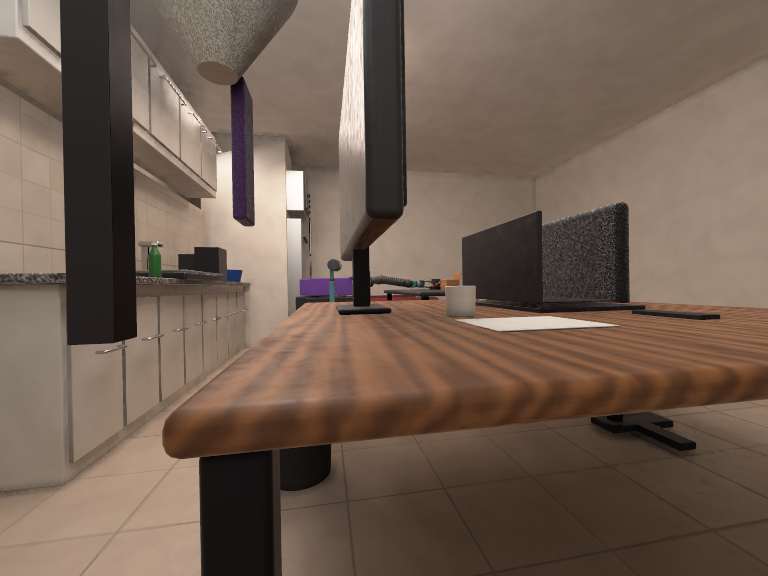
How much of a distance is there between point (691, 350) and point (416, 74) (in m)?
3.64

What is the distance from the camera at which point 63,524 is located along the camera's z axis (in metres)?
1.17

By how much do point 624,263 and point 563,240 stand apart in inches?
15.10

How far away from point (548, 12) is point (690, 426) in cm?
311.2

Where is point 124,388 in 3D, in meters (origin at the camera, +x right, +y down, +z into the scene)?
(-1.456, 0.564, 1.808)

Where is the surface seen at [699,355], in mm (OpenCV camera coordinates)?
(401, 86, 410)

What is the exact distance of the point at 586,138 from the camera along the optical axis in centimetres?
481.2

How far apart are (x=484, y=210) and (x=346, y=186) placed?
18.648 ft

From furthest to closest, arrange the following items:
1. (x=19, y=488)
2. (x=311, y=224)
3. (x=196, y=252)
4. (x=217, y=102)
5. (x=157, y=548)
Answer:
(x=311, y=224)
(x=217, y=102)
(x=196, y=252)
(x=19, y=488)
(x=157, y=548)

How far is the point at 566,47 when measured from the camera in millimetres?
2947

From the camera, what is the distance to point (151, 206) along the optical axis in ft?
10.02

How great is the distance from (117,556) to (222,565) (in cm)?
120.7

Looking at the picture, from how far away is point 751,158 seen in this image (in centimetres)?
322.6

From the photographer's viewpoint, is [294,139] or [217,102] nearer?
[217,102]

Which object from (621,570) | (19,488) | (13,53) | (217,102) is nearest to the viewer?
(621,570)

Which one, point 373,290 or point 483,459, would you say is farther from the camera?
point 373,290

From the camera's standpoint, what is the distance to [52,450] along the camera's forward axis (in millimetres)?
1386

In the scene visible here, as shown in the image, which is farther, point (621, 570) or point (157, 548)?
point (157, 548)

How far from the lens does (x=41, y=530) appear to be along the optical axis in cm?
113.8

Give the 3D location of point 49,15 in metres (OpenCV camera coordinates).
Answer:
(-1.590, -1.296, 1.531)

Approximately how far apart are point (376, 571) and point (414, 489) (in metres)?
0.41

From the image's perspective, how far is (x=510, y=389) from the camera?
30.0 centimetres

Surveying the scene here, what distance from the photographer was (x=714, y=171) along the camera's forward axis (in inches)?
139.10
